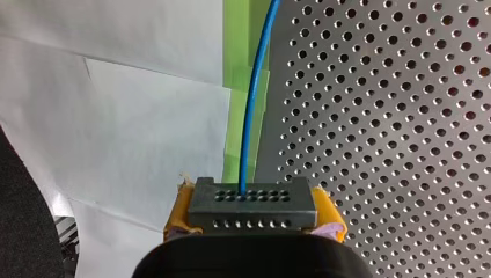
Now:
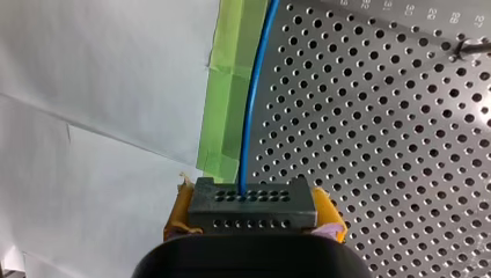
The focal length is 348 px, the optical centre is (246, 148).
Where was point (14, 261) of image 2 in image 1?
[62, 207]
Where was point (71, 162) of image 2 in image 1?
[95, 100]
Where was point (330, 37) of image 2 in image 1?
out of view
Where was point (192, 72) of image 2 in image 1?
out of view
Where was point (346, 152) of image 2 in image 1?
[393, 40]
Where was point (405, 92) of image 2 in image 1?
out of view
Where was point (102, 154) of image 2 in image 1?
[124, 86]
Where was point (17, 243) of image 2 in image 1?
[62, 190]
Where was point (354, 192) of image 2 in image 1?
[405, 88]
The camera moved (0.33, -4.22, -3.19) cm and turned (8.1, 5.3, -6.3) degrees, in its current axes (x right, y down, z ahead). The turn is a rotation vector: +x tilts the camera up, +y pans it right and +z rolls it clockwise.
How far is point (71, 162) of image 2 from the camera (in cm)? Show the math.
Same point in image 1: (95, 100)
Lens distortion: small
With the camera's turn undone = (95, 100) rotated by (-8.1, -5.3, 6.3) degrees = (61, 130)
Disparity in y = 130 - 162 = -32 px
Pixels from centre = 130 - 148 = -18 px
Depth = (focal length * move down - pixels from centre * move ahead) / disparity = (348 * (-4.22) - (-18) * (-3.19)) / (-32) = (-1468.56 - 57.42) / (-32) = -1525.98 / (-32) = 47.7 cm
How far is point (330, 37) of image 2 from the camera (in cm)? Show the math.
Same point in image 1: out of view, so can't triangulate
Depth ~ 34.8 cm
